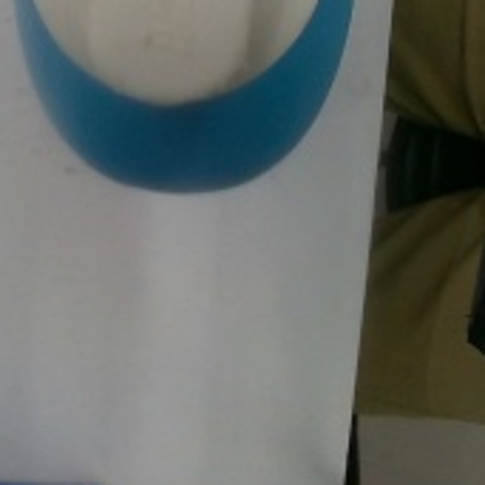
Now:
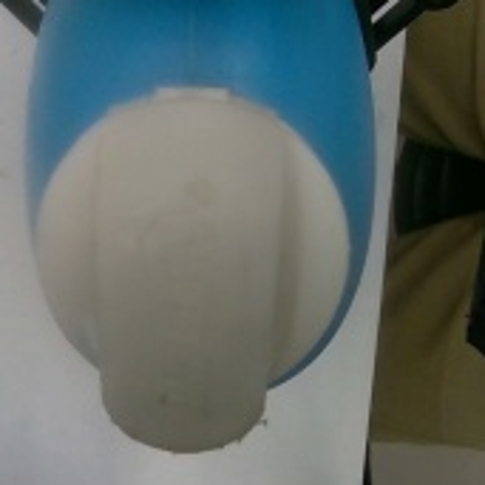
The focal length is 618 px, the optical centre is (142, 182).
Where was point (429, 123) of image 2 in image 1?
[419, 99]
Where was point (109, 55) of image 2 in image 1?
moved
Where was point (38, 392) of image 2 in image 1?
[30, 357]
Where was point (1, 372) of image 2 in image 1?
out of view
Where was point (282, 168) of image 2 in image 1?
moved
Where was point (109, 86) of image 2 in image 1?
moved
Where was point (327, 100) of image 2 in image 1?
moved
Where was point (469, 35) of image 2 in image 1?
[458, 10]
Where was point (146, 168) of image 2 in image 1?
moved
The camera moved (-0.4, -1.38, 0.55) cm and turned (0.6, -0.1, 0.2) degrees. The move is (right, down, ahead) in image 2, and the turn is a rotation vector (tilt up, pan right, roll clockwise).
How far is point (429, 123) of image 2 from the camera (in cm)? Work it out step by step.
Same point in image 1: (419, 99)
Lens distortion: small
With the camera's turn undone = (419, 99) rotated by (-0.6, 0.1, -0.2) degrees = (420, 105)
Disparity in y = 105 − 123 = -18 px
Pixels from centre = 105 − 182 = -77 px
Depth = (focal length × move down − pixels from centre × move ahead) ÷ disparity = (618 × (-1.38) − (-77) × 0.55) ÷ (-18) = (-852.84 − (-42.35)) ÷ (-18) = -810.49 ÷ (-18) = 45.0 cm
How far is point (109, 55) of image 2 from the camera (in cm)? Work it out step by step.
Same point in image 1: it moved, so can't triangulate
Estimated depth ≈ 9.9 cm
